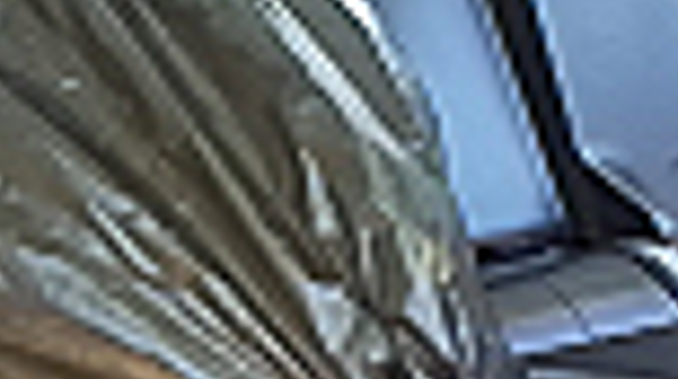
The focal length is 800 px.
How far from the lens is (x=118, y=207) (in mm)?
139

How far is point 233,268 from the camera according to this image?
13.5 centimetres

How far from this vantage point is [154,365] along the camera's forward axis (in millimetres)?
128

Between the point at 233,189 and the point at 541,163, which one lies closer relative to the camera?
the point at 233,189

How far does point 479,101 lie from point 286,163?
44.3 cm

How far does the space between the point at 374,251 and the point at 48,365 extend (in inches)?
2.30

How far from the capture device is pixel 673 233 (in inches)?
21.96

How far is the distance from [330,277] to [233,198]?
22mm

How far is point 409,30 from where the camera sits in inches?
22.58

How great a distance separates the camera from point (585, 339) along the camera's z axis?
1.321 ft

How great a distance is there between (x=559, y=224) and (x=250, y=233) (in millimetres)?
445

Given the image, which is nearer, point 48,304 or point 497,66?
point 48,304

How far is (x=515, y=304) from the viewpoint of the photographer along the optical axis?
1.374ft

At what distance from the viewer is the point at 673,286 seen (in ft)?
1.439

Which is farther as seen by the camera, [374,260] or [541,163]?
[541,163]

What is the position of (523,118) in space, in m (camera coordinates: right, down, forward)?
(0.127, -0.050, 0.571)

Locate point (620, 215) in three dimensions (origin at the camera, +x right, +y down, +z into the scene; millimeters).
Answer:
(177, 16, 532)
